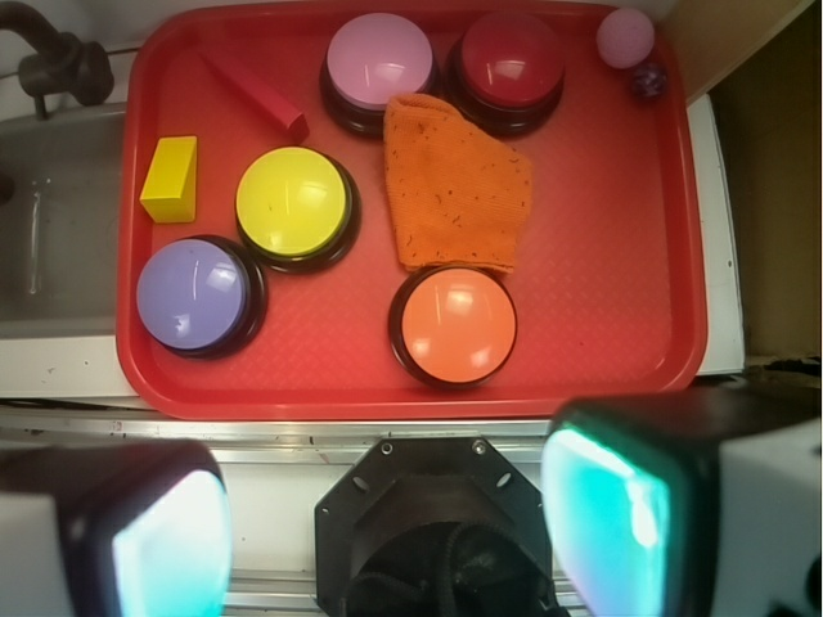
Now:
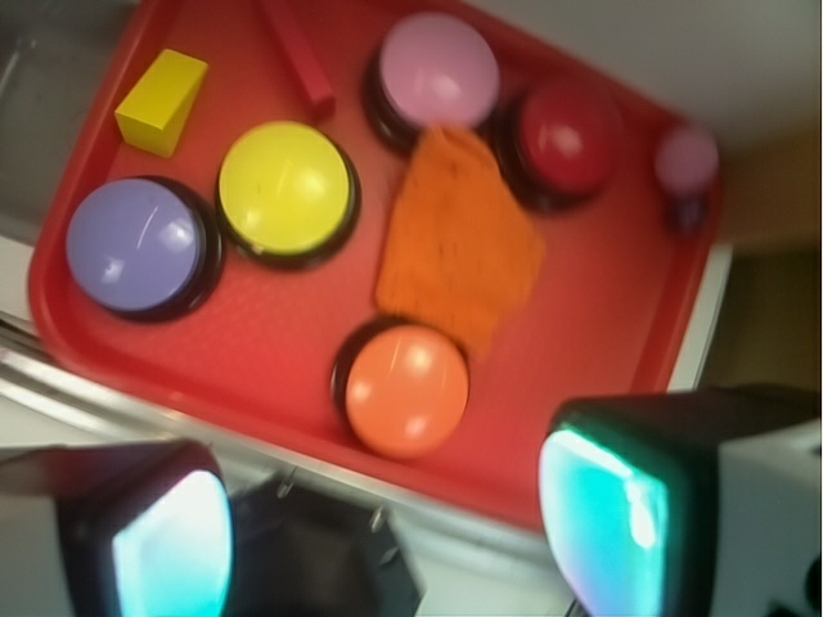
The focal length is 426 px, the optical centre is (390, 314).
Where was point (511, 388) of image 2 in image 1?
[553, 297]
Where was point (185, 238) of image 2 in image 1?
[229, 276]
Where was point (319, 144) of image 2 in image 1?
[305, 156]
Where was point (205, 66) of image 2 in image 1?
[195, 138]
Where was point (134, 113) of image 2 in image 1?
[155, 194]
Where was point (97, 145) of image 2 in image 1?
[135, 232]
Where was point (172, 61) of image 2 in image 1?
[169, 144]
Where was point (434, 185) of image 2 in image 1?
[411, 148]
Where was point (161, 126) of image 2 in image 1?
[179, 195]
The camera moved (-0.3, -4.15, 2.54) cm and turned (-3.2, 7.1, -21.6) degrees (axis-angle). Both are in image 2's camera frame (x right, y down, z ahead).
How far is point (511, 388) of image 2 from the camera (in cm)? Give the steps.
Match in image 1: (553, 297)
Lens distortion: small
With the camera's turn undone = (553, 297) rotated by (3.2, -7.1, 21.6) degrees = (495, 324)
Disparity in y = 324 - 388 = -64 px
Pixels from centre = 324 - 314 = 10 px
Depth = (focal length × move down - pixels from centre × move ahead) / disparity = (426 × (-4.15) - 10 × 2.54) / (-64) = (-1767.9 - 25.4) / (-64) = -1793.3 / (-64) = 28.0 cm
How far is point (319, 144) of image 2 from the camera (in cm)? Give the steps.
Match in image 1: (305, 156)
Lens distortion: small
With the camera's turn undone = (305, 156) rotated by (3.2, -7.1, 21.6) degrees = (320, 93)
Disparity in y = 93 - 144 = -51 px
Pixels from centre = 93 - 314 = -221 px
Depth = (focal length × move down - pixels from centre × move ahead) / disparity = (426 × (-4.15) - (-221) × 2.54) / (-51) = (-1767.9 - (-561.34)) / (-51) = -1206.56 / (-51) = 23.7 cm
